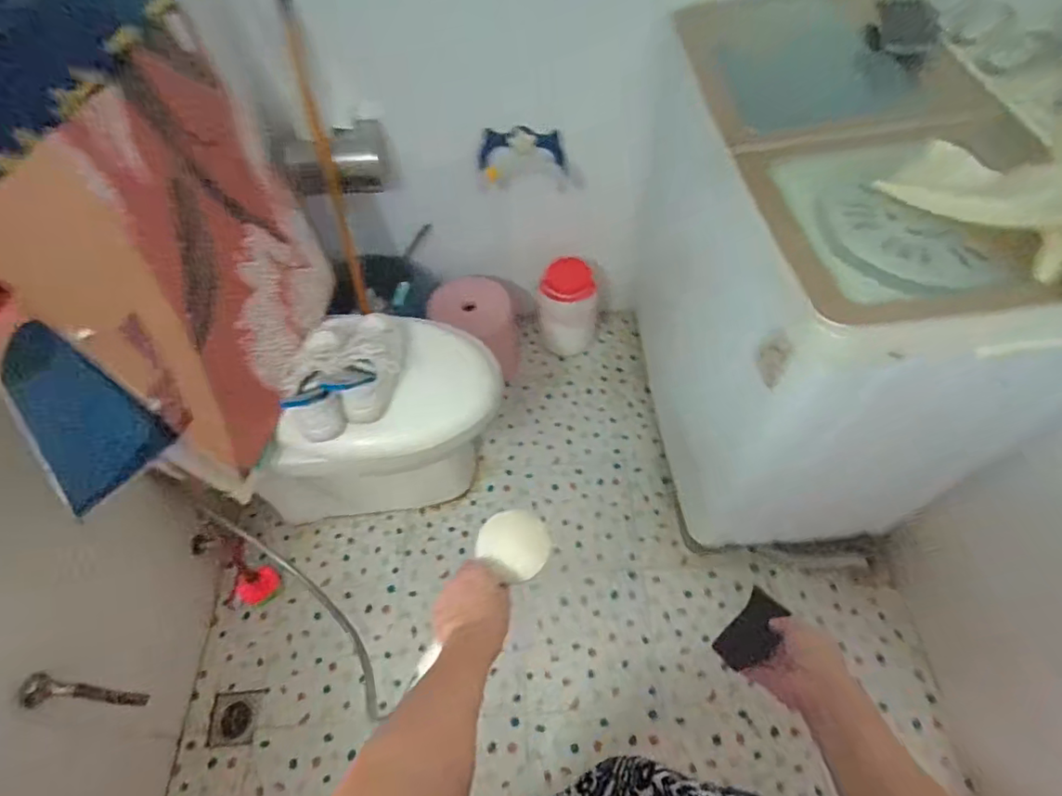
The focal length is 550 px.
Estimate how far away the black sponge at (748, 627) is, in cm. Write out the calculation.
Edge pixels: (777, 602), (729, 667)
True size ≈ 9.7 cm
Size in pixels = √((777 − 729)² + (667 − 602)²) = 81 px
Depth = focal length × true size ÷ size in pixels = 550 × 9.7 ÷ 81 = 65.9 cm
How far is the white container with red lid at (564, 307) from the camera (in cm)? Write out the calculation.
Edge pixels: (566, 256), (566, 357)
True size ≈ 29.8 cm
Size in pixels = 357 − 256 = 101 px
Depth = focal length × true size ÷ size in pixels = 550 × 29.8 ÷ 101 = 162.3 cm
